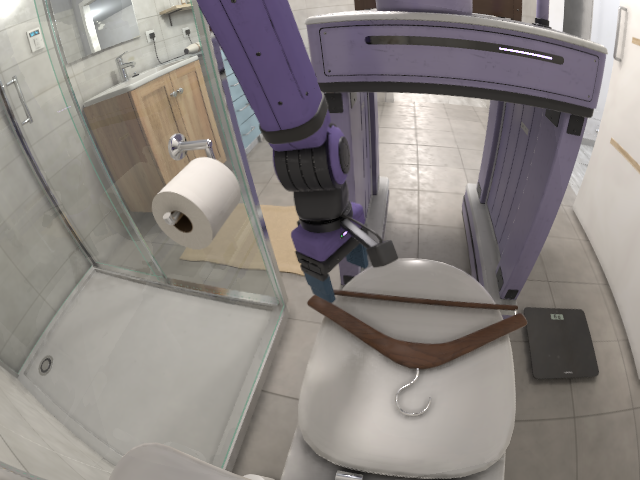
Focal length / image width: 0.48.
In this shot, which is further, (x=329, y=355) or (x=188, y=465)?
(x=329, y=355)

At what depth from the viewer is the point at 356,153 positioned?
703mm

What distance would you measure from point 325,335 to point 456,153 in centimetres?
182.6

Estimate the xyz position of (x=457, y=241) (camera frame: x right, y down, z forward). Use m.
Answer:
(0.626, 0.007, 1.320)

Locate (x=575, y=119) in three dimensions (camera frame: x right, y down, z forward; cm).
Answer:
(51.2, -24.2, 44.0)

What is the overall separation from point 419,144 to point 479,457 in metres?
2.050

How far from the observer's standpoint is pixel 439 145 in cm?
203.3

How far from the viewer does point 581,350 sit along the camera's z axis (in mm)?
793

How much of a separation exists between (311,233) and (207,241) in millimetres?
169

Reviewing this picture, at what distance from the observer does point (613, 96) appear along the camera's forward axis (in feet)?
2.829

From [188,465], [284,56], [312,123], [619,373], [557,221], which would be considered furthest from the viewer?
[557,221]

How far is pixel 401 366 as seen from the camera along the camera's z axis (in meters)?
0.483

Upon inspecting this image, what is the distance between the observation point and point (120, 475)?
0.113 metres

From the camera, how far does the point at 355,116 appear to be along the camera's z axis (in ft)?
2.162

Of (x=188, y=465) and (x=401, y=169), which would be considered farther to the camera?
(x=401, y=169)

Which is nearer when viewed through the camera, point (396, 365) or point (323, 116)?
point (323, 116)

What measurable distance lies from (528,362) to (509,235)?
0.464 meters

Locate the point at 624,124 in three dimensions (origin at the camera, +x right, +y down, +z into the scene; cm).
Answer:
(133.5, -50.6, 82.0)

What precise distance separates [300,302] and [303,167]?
918 millimetres

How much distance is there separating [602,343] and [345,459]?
1.142 metres

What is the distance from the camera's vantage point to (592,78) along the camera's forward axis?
0.349 meters

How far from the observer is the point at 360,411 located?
0.435 m

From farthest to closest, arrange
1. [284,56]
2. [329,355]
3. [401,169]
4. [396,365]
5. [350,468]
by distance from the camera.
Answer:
[401,169] → [329,355] → [396,365] → [350,468] → [284,56]
